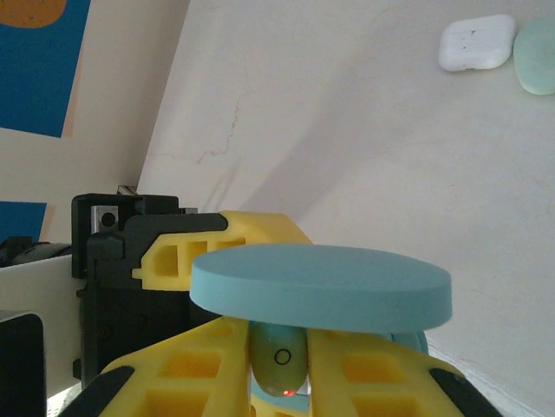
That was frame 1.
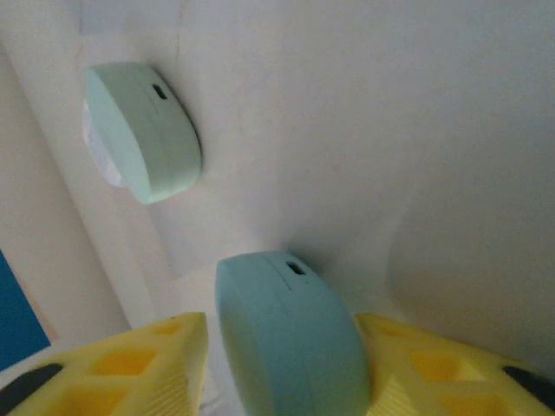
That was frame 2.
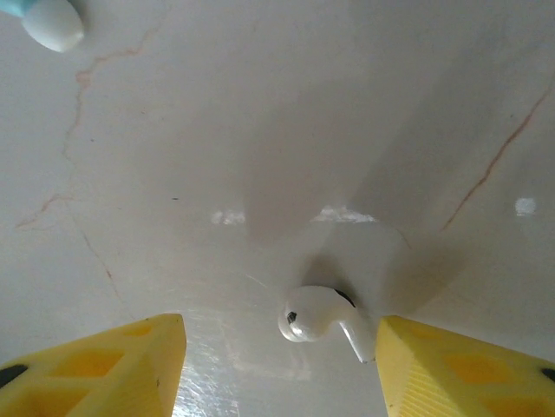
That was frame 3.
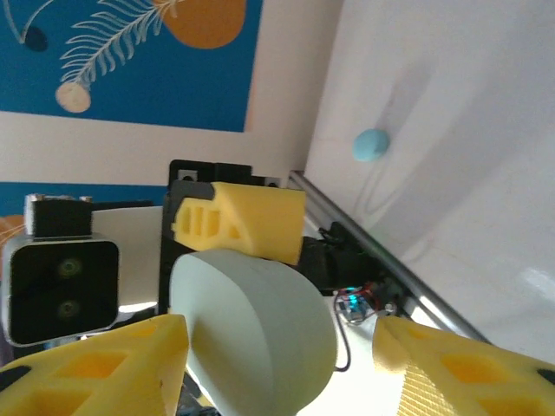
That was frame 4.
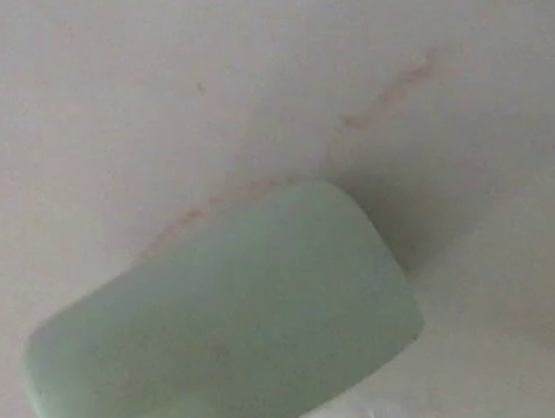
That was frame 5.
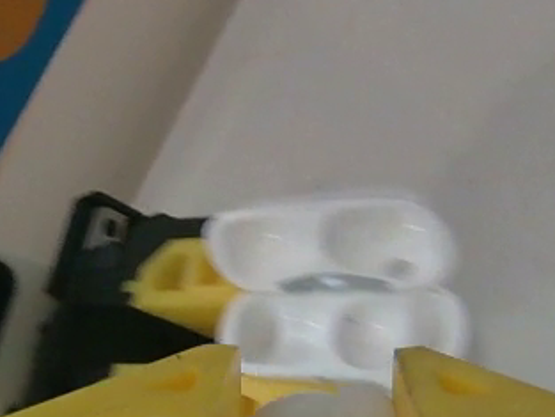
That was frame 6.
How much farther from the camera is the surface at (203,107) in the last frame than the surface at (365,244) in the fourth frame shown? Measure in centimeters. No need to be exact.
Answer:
20cm.
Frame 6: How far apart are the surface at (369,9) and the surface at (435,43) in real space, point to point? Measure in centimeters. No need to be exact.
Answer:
9cm.
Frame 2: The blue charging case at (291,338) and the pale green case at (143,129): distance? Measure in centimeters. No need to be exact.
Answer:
9cm.
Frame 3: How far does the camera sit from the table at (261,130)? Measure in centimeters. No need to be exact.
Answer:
8cm.
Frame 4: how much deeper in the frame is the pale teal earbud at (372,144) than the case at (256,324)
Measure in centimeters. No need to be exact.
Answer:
41cm.
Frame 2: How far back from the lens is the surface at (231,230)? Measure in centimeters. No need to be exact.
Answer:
14cm.
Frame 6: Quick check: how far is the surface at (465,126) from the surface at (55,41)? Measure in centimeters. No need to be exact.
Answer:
43cm.
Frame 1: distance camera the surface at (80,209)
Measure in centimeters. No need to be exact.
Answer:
14cm.
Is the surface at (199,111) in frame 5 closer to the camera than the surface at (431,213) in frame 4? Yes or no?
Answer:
Yes.
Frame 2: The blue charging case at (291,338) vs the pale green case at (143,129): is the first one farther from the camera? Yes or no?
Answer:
No.
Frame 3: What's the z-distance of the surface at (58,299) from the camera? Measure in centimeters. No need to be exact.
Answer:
16cm.
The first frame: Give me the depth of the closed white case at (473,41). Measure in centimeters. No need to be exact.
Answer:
30cm.
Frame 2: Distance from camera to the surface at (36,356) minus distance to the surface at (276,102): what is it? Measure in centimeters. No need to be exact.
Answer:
52cm.
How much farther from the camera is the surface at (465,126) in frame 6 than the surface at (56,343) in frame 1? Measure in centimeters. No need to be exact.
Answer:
38cm.
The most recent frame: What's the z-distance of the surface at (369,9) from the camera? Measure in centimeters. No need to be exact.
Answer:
62cm.
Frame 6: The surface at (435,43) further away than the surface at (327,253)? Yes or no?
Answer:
Yes.
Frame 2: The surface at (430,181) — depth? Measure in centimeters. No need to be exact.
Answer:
6cm.
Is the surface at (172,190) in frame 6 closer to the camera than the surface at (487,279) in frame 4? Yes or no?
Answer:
No.
